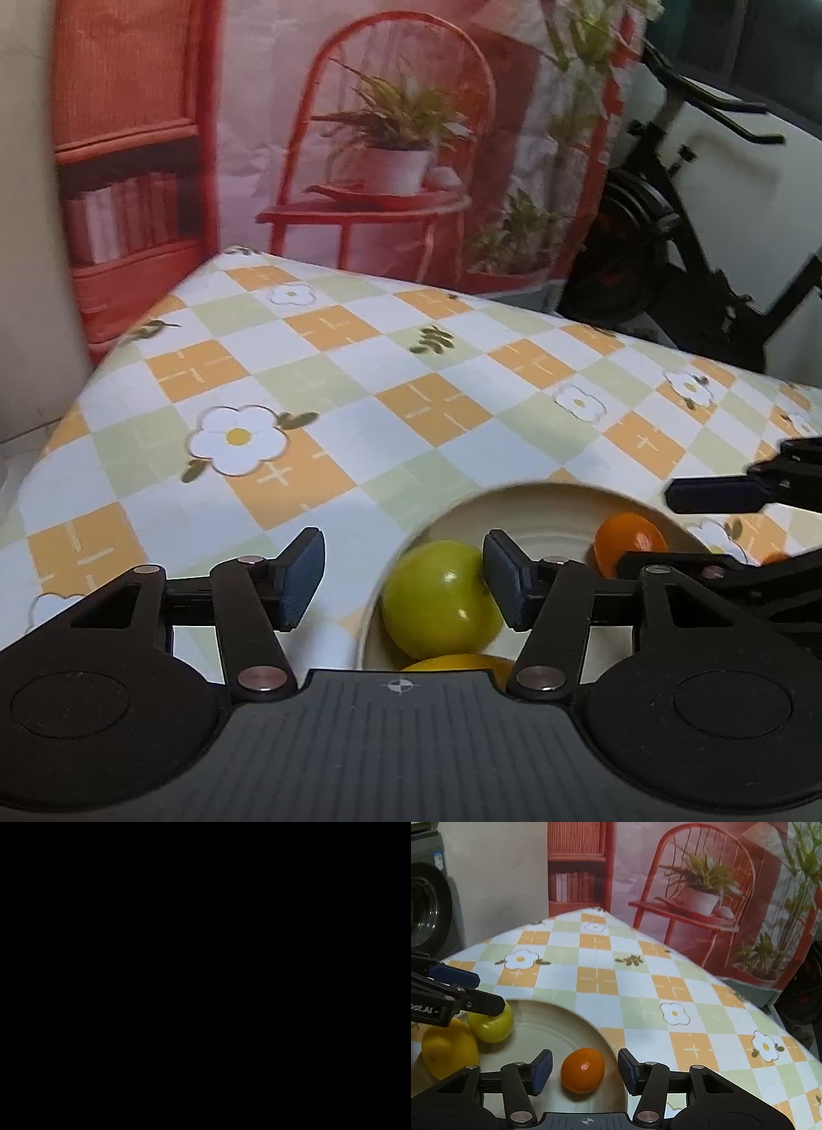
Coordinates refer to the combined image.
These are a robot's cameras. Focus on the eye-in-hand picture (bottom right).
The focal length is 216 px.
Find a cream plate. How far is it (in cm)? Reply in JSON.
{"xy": [549, 1021], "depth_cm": 21.9}
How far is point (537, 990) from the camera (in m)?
0.275
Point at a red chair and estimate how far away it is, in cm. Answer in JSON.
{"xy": [681, 910], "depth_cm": 65.6}
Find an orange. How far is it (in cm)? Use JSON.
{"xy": [583, 1074], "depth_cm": 16.1}
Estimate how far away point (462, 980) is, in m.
0.195
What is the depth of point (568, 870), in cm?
59.6
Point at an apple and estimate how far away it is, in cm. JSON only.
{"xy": [494, 1028], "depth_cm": 18.1}
